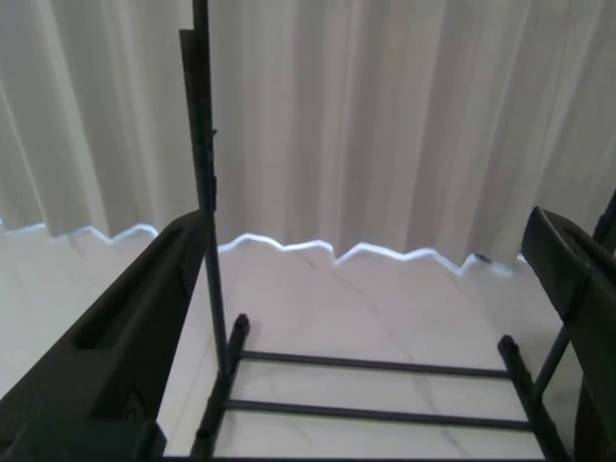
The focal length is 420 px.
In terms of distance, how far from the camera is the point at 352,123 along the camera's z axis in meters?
1.237

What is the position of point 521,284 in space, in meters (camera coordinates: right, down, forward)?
(0.713, 0.178, 1.344)

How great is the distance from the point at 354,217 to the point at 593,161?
75.2 cm

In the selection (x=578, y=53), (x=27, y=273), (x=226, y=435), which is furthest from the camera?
(x=27, y=273)

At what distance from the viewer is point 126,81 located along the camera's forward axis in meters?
1.248

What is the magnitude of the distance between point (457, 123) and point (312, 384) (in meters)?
0.845

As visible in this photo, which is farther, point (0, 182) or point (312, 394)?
point (0, 182)

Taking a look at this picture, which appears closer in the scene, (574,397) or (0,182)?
(574,397)

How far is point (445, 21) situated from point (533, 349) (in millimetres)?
916

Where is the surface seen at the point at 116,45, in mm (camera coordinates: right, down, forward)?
(-534, -520, 1195)

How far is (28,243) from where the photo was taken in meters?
1.412

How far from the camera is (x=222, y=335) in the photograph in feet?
2.879

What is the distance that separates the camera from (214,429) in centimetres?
85.4

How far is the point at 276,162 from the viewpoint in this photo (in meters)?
1.332

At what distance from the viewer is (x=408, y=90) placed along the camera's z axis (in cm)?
118.5

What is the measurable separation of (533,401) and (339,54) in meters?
1.005

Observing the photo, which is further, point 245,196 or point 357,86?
point 245,196

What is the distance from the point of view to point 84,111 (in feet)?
4.143

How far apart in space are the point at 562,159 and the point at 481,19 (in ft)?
1.582

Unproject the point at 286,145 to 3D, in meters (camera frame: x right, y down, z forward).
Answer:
(-0.063, -0.263, 1.296)

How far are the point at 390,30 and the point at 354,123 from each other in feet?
0.888

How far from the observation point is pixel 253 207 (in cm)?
142.9

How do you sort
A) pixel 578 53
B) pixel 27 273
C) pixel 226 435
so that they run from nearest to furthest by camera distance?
pixel 226 435 < pixel 578 53 < pixel 27 273
